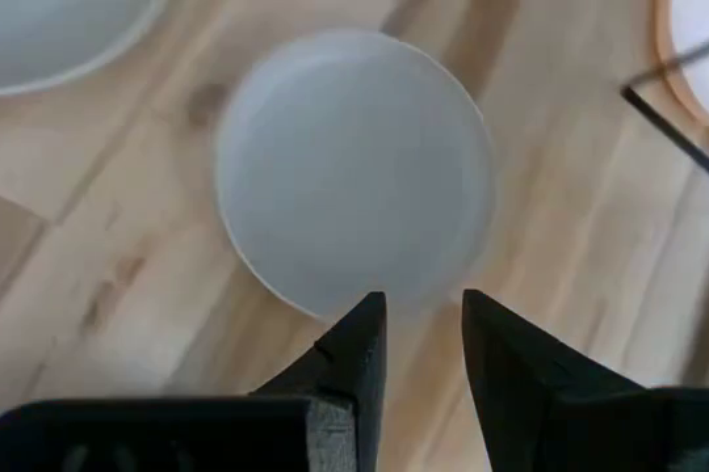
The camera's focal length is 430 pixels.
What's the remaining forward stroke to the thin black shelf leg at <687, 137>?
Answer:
approx. 31.5 centimetres
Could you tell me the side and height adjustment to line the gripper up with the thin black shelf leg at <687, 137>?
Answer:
right by 27.4 centimetres, then up by 0.4 centimetres
